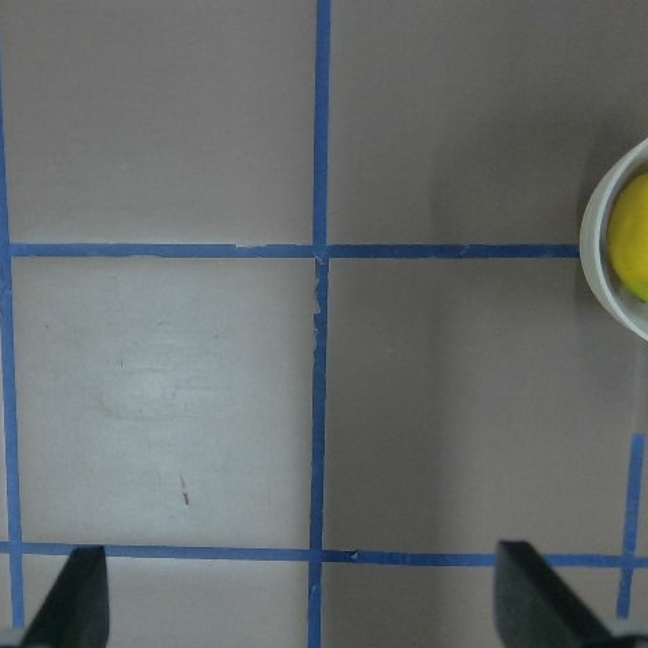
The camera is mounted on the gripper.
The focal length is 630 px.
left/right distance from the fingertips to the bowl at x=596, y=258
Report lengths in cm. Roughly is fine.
right: 21
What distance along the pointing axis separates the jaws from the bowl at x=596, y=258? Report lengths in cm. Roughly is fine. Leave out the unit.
25
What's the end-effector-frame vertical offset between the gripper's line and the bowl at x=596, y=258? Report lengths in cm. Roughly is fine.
up: 8
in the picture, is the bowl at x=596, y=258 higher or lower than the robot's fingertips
higher
